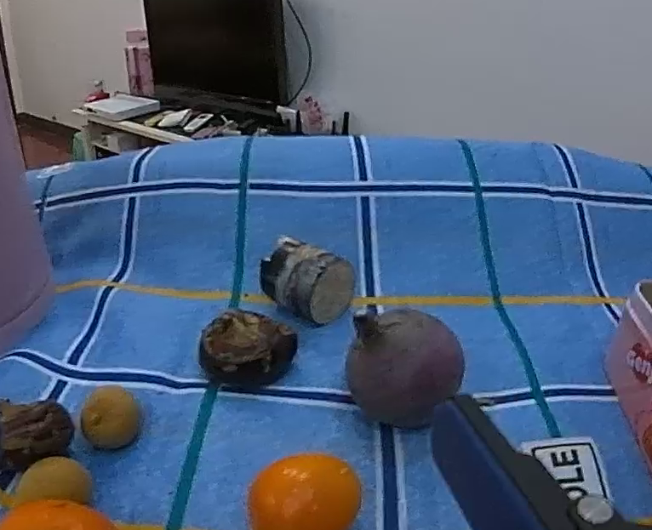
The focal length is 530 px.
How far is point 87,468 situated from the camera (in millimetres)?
187

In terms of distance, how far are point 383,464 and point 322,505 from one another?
2.00 inches

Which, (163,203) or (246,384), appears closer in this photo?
(246,384)

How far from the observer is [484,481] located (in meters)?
0.089

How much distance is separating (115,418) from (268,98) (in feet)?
5.500

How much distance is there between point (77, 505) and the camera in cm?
14.0

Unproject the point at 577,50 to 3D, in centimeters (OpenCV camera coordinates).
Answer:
(68.1, -53.4, 116.3)

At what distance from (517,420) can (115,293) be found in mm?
231

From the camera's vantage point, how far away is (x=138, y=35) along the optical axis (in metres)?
2.132

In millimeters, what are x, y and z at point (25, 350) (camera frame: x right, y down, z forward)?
(-160, 48, 245)

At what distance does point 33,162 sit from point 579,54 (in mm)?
3120

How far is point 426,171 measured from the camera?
1.141ft

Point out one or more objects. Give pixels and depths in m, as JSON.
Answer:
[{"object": "blue checked cloth", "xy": [442, 224], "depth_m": 0.332}]

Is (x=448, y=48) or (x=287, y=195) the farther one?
(x=448, y=48)

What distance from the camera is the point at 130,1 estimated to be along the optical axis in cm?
223.4

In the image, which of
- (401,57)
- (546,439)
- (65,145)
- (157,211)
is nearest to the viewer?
(546,439)

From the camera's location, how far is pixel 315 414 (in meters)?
0.225

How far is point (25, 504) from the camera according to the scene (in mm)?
135
